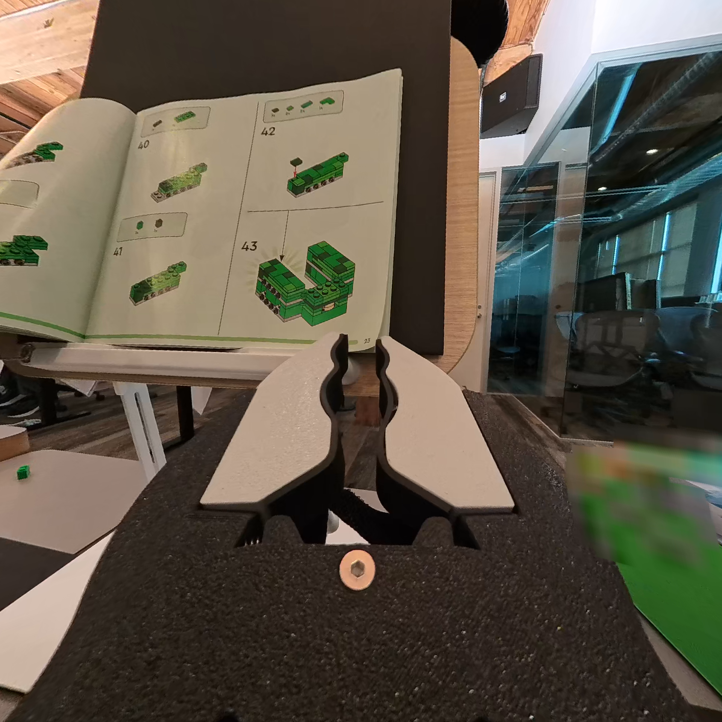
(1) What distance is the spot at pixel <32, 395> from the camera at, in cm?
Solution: 276.0cm.
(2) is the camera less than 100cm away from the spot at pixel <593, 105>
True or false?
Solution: False.
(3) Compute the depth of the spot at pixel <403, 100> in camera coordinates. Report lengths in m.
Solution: 0.182m.
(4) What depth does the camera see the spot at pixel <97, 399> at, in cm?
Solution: 321.5cm.
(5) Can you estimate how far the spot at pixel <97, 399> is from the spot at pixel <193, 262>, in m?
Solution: 4.084m.
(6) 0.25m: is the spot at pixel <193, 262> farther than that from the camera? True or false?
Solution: False.
